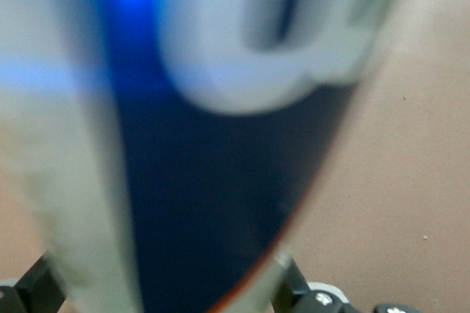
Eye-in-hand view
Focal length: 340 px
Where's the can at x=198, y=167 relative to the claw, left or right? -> Going by the photo, right.
